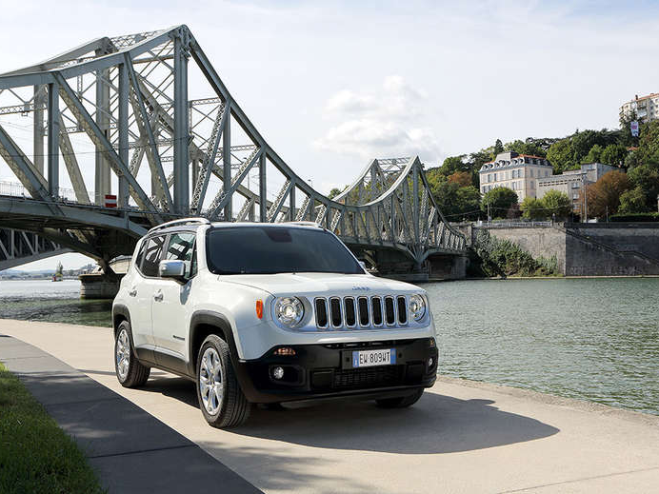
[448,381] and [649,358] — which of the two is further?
[649,358]

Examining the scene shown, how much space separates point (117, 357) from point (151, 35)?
43.6m

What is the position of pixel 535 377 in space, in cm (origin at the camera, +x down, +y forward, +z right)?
(250, 1340, 395)

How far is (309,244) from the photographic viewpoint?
7.78m

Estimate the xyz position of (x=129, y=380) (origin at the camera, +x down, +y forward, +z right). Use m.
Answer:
(1.64, 8.70, -2.45)

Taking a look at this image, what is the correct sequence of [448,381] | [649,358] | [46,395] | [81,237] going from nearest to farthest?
[46,395] < [448,381] < [649,358] < [81,237]

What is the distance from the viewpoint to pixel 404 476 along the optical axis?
4.80 metres

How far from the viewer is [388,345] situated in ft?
20.4

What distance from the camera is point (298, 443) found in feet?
19.3

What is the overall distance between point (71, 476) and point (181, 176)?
145 ft

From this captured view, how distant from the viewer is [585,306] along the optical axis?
119 ft

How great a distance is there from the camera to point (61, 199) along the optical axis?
36.2m

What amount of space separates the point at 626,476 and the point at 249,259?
4068mm

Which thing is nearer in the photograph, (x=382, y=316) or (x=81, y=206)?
(x=382, y=316)

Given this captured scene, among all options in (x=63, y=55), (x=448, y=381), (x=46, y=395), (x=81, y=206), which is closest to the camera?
(x=46, y=395)

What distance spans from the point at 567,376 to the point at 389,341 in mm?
8515

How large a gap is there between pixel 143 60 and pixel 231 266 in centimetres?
4547

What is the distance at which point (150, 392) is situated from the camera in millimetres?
8453

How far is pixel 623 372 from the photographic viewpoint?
46.2 feet

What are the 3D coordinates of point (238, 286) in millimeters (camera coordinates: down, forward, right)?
(355, 6402, -825)

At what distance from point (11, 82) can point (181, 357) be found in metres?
32.3

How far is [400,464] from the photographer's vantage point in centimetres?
513

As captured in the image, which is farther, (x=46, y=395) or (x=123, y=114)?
(x=123, y=114)
